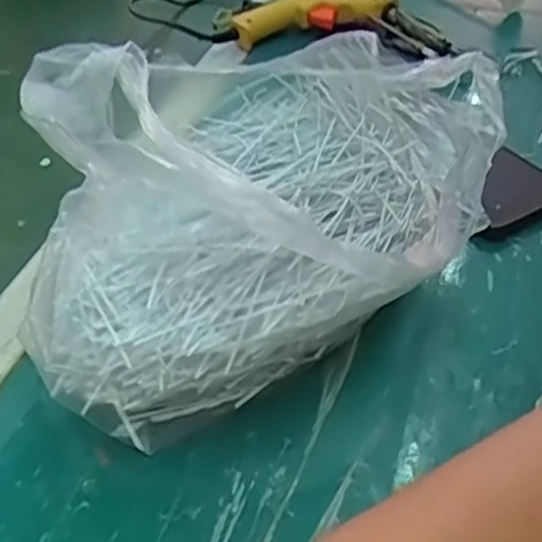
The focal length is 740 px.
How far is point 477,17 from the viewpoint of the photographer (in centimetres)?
75.5

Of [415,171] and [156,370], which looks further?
[415,171]

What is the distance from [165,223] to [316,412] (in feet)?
0.39

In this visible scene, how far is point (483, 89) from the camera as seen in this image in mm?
441

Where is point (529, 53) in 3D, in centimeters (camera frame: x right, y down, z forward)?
(24.3, -20.4, 68.5)

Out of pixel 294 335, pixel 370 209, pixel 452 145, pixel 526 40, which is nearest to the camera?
pixel 294 335

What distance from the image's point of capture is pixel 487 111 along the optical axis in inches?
17.01

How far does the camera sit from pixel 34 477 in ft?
1.13

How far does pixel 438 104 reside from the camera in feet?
1.45

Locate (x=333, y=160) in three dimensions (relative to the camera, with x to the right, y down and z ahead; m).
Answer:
(0.034, -0.060, 0.402)

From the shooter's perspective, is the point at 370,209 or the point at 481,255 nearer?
the point at 370,209

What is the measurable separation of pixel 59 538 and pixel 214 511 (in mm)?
67

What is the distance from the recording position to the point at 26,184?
0.56 meters

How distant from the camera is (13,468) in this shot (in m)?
0.35

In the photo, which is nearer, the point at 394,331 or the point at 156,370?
the point at 156,370

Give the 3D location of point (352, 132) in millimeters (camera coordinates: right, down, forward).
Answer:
(45, -77, 410)

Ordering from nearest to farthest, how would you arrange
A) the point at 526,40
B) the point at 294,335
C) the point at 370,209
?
the point at 294,335, the point at 370,209, the point at 526,40

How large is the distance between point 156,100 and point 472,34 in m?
0.34

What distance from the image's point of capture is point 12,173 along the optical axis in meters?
0.58

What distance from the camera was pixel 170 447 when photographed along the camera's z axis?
13.88 inches

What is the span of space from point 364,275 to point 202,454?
0.11 metres

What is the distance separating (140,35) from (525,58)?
0.39 meters

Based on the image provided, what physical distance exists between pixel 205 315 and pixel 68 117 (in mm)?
113
